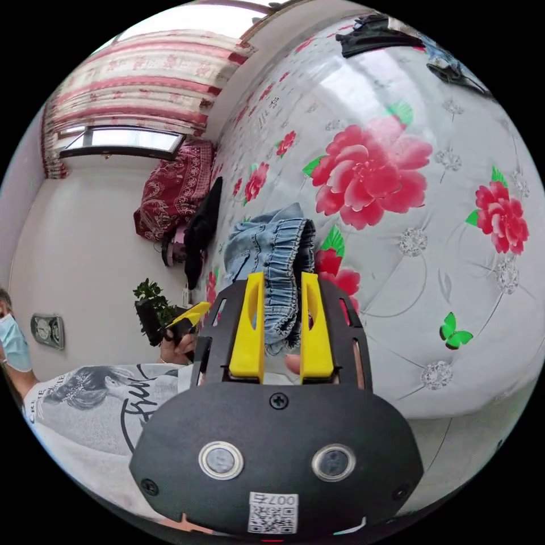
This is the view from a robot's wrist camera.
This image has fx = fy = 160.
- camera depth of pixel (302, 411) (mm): 41
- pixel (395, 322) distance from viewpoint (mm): 154
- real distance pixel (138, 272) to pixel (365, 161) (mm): 1819
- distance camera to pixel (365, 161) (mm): 186
